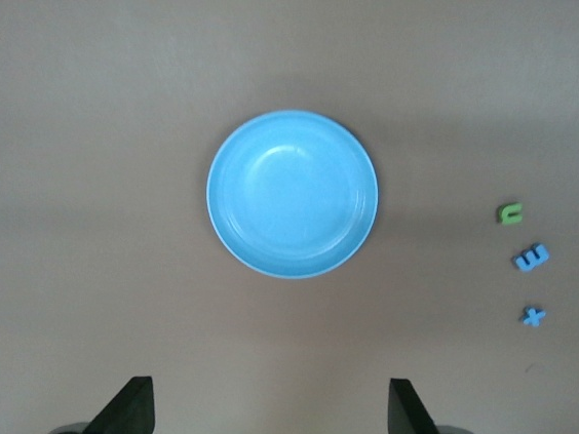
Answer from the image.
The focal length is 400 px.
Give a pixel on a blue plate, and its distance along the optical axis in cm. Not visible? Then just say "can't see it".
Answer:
column 293, row 196, 48 centimetres
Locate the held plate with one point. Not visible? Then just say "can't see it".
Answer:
can't see it
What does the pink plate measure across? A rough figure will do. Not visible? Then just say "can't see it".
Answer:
can't see it
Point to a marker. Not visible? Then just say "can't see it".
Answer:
can't see it
